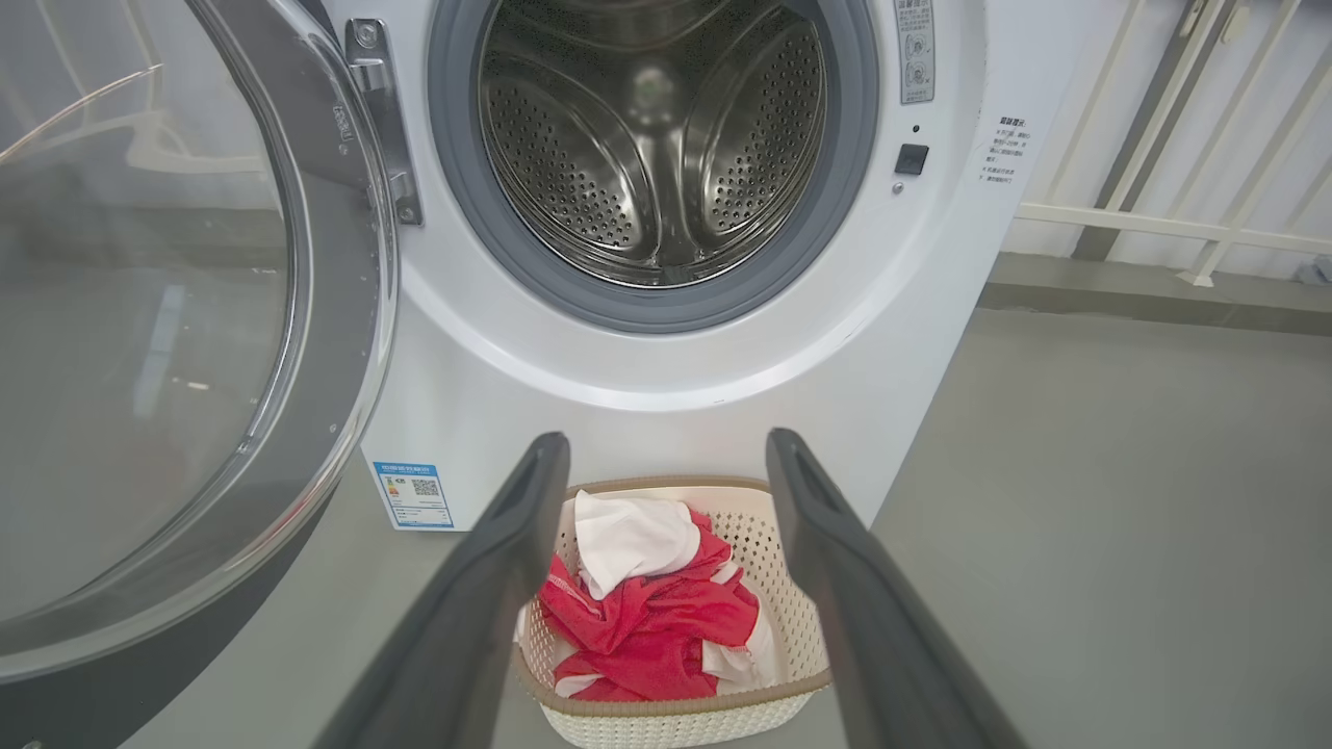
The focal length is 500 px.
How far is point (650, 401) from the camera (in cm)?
54.0
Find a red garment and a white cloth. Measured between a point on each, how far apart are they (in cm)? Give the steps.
Red garment: pixel (636, 633), depth ≈ 50.6 cm
White cloth: pixel (636, 534), depth ≈ 51.7 cm
Gap across the image ≈ 9.8 cm
Depth gap = 51.7 − 50.6 = 1.1 cm
Distance = √(gap across the image² + depth gap²) = √(9.8² + 1.1²) = 9.9 cm
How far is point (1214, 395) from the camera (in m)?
1.199
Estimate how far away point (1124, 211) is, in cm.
141.9
